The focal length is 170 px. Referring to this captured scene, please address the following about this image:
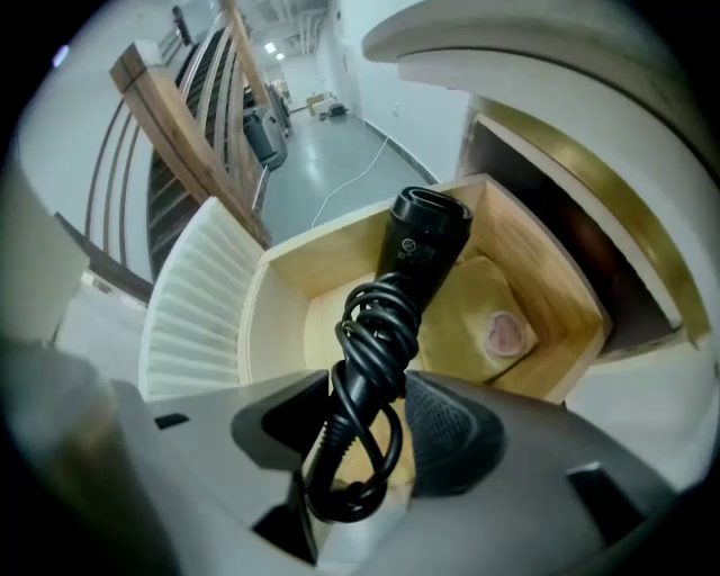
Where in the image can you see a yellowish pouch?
(495, 327)

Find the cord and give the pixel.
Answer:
[377,327]

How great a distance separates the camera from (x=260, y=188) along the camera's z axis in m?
1.237

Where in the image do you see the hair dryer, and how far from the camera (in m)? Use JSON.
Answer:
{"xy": [423, 239], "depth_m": 0.106}

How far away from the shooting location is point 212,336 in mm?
107

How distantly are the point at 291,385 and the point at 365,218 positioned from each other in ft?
0.500

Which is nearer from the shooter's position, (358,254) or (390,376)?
(390,376)

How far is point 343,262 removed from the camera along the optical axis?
0.689ft

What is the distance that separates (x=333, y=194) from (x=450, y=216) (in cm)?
125.2

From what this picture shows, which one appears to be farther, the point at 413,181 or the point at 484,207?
the point at 413,181

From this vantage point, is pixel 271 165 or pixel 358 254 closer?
pixel 358 254

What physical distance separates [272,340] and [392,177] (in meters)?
1.342

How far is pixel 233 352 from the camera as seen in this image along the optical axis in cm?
12.3

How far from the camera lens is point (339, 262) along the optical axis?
20.7 cm

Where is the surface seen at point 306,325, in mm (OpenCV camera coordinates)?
(-86, 61, 241)

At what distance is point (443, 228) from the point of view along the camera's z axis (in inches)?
4.00

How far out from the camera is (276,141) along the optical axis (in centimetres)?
135.5

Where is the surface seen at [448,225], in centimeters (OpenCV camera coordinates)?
(5.5, -3.9, 10.1)

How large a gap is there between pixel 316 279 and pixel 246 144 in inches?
69.95

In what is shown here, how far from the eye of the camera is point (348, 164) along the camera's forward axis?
1291 millimetres
